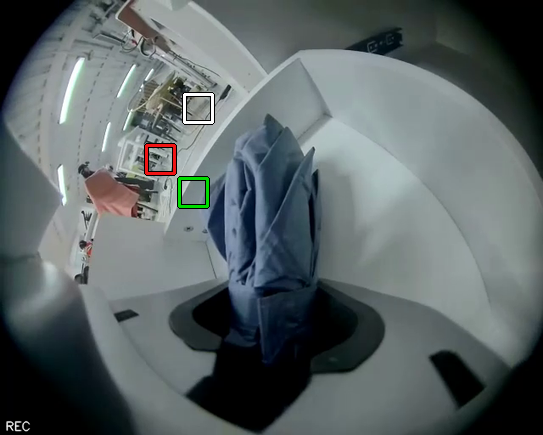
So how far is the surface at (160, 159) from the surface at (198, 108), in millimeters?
1209 millimeters
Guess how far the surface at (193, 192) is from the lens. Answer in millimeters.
144 millimeters
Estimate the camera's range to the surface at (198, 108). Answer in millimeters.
1230 millimeters
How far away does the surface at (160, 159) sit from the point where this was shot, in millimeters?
1720 millimeters
